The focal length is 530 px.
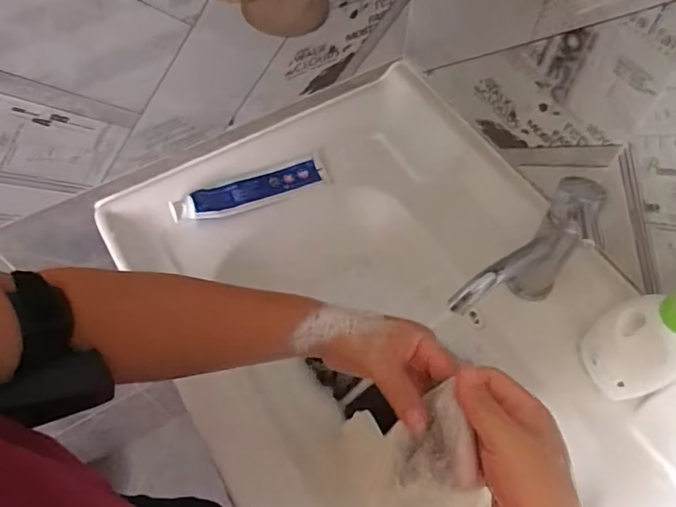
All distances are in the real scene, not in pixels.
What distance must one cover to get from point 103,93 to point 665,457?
0.695m

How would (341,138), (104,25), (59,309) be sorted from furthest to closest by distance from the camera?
(341,138), (104,25), (59,309)

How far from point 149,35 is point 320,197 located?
29.1cm

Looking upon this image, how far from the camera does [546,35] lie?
0.541 meters

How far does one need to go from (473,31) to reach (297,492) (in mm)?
595

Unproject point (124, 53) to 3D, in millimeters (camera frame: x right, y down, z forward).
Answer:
(-212, -199, 528)

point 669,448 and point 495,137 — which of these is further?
point 495,137

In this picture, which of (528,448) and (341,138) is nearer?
(528,448)

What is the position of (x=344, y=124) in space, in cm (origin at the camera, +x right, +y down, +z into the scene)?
(1.0, -18.6, 77.2)

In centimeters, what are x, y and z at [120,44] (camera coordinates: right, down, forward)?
(-21.2, -20.3, 51.8)

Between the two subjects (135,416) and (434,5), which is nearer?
(434,5)

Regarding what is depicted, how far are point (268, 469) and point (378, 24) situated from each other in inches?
22.02

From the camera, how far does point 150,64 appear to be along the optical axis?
55.4 centimetres

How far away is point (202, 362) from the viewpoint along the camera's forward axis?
1.363 ft

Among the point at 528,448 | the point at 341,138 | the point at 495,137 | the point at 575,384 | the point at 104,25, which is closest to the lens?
the point at 528,448

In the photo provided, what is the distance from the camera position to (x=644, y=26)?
0.448 meters

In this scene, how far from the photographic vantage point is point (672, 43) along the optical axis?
43.6 cm

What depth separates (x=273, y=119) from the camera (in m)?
0.729

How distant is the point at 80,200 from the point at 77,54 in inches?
8.55

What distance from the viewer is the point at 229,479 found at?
54.7cm

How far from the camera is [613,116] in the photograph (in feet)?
1.685

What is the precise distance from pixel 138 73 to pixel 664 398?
0.652m

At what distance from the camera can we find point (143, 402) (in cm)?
116.2
